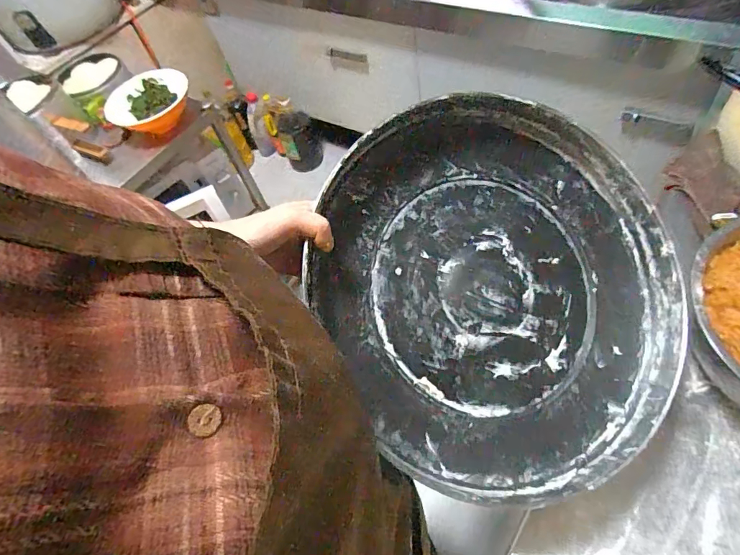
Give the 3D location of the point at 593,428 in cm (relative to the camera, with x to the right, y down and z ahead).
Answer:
(23.6, 15.9, 43.8)

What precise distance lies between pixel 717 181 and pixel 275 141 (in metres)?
1.824

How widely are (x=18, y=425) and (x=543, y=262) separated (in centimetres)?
47.3

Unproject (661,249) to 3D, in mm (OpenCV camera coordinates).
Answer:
(329, -32, 465)

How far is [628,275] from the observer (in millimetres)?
489

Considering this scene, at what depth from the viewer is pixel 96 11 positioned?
1680 millimetres

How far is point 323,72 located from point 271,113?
1.367ft

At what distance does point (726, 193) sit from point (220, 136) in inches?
43.00

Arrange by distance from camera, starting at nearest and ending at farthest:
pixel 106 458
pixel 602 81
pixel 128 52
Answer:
pixel 106 458 → pixel 602 81 → pixel 128 52

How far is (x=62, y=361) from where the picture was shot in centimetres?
15.0

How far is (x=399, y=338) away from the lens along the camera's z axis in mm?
431

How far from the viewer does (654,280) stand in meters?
0.477

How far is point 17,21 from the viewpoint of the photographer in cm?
156.1

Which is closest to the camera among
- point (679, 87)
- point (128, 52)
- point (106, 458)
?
point (106, 458)

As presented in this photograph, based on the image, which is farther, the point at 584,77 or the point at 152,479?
the point at 584,77

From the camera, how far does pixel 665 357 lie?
446 mm

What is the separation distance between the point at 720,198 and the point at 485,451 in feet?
1.873

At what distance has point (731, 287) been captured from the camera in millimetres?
494

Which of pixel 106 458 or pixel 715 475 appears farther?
pixel 715 475

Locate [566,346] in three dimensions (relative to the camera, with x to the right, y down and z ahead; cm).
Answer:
(22.1, 7.7, 46.7)

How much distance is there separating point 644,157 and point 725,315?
0.912 meters

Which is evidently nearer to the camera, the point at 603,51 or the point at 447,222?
the point at 447,222

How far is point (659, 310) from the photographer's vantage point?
46.8 cm
